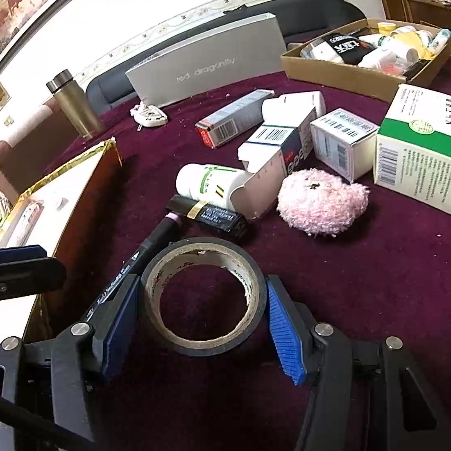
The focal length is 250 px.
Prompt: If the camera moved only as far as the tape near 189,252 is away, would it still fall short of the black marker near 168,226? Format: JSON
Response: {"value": "yes"}

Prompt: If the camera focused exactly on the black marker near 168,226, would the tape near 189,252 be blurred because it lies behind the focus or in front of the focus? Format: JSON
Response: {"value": "in front of the focus"}

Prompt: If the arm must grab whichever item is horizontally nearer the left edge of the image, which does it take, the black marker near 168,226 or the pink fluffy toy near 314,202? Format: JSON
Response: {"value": "the black marker"}

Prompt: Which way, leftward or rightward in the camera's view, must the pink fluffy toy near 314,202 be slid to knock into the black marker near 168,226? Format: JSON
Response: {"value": "leftward"}

